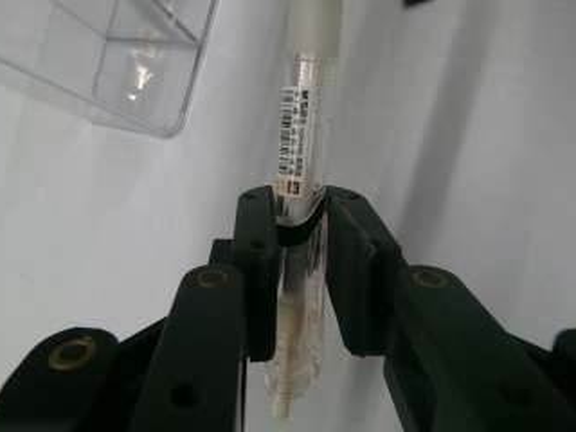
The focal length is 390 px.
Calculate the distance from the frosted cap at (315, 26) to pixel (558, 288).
114 millimetres

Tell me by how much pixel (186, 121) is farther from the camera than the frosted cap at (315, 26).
98 millimetres

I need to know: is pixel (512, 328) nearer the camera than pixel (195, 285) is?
No

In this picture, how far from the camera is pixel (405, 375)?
70 millimetres

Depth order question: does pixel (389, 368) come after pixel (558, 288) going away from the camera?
No

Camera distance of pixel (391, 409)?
139 millimetres

